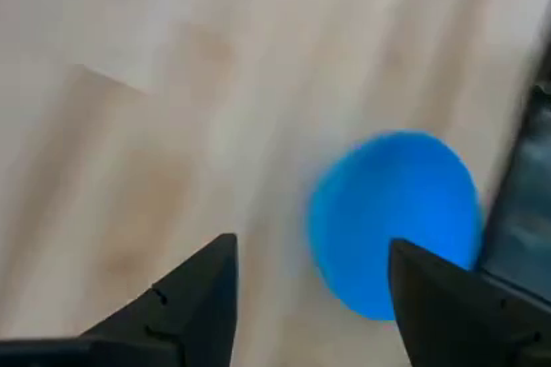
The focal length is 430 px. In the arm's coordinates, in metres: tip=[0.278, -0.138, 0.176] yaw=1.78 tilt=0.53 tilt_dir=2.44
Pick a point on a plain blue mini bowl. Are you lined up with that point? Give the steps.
Plain blue mini bowl: pixel (396, 191)
Where the gripper would land: (181, 203)
Error right in the picture ≈ 0.135 m
Error up in the picture ≈ 0.006 m
Picture right, in the arm's axes = (cos(yaw), sin(yaw)) = (cos(1.78), sin(1.78)) = (-0.208, 0.978)
Picture up, in the arm's axes = (-sin(yaw), cos(yaw)) = (-0.978, -0.208)
Move = error right × picture right + error up × picture up = 0.135 × (-0.208, 0.978) + 0.006 × (-0.978, -0.208) = (-0.034, 0.131) m
Goal = tip + move = (0.278, -0.138) + (-0.034, 0.131) = (0.244, -0.007) m
Distance to move = √((-0.034)² + 0.131²) = 0.135 m
Lined up (within 0.02 m)? 0.135 ≥ 0.02, so no
